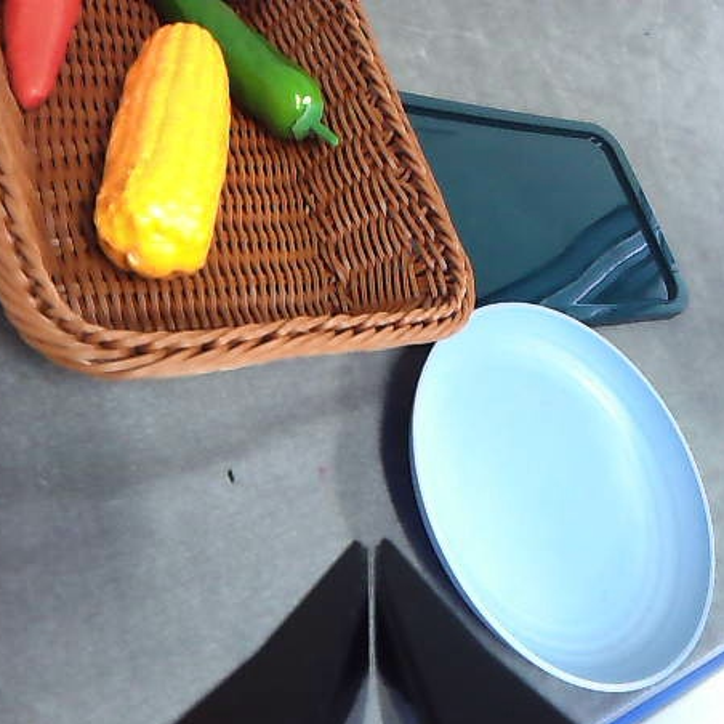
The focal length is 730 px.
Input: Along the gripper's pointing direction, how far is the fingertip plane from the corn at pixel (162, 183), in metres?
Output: 0.172 m ahead.
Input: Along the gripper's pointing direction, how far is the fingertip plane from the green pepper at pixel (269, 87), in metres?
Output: 0.271 m ahead.
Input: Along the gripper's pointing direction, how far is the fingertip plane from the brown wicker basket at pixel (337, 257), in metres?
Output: 0.254 m ahead.
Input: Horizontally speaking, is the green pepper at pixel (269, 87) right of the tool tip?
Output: nope
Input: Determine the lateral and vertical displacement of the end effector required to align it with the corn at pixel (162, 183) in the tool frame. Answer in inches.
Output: Shift 3.1 in to the left and 1.8 in up.
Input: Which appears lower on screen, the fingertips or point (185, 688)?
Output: Point (185, 688) is lower in the shot.
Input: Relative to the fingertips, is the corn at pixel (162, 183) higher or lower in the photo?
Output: The corn at pixel (162, 183) is higher in the photo.
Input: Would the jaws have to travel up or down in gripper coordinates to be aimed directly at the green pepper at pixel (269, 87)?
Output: Move the gripper up.
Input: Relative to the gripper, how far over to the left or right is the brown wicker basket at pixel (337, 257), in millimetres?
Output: 19 mm to the left.
